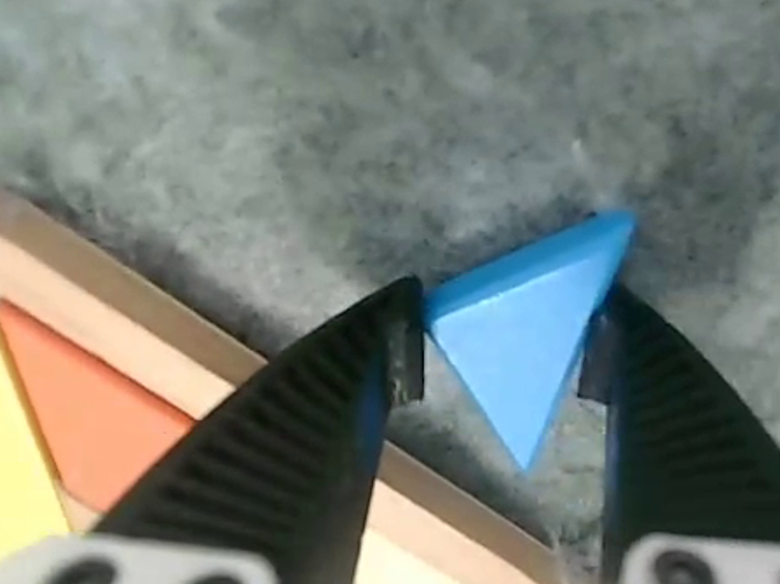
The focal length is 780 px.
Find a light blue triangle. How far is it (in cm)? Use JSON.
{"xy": [524, 319], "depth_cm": 11.1}
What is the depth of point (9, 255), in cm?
11.0
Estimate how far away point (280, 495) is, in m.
0.08
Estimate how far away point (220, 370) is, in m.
0.12
